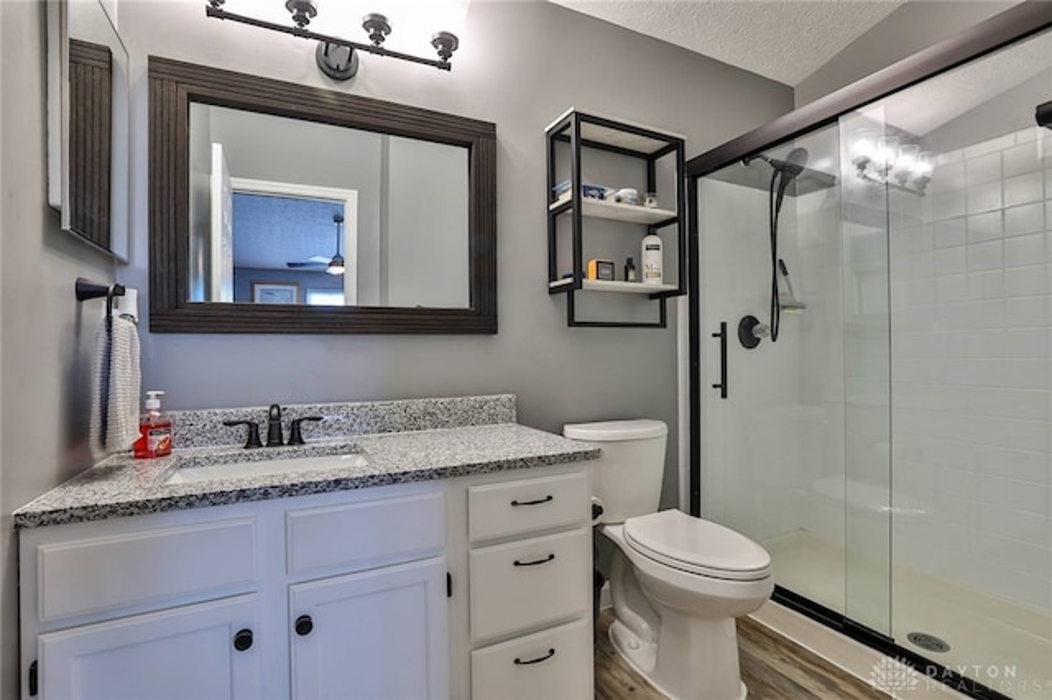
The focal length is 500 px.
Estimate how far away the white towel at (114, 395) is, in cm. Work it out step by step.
Edge pixels: (120, 313), (113, 454)
Physical size ≈ 32.7 cm
Apparent size = sqrt((120 - 113)^2 + (454 - 313)^2) = 141 px
Distance from the camera = focal length * physical size / apparent size = 500 * 32.7 / 141 = 116.0 cm
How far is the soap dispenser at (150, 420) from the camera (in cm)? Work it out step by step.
Edge pixels: (152, 390), (152, 458)
Physical size ≈ 17.9 cm
Apparent size = 458 - 390 = 68 px
Distance from the camera = focal length * physical size / apparent size = 500 * 17.9 / 68 = 131.6 cm
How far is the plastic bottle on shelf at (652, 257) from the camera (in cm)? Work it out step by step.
Edge pixels: (651, 230), (652, 284)
Physical size ≈ 22.7 cm
Apparent size = sqrt((652 - 651)^2 + (284 - 230)^2) = 54 px
Distance from the camera = focal length * physical size / apparent size = 500 * 22.7 / 54 = 210.2 cm
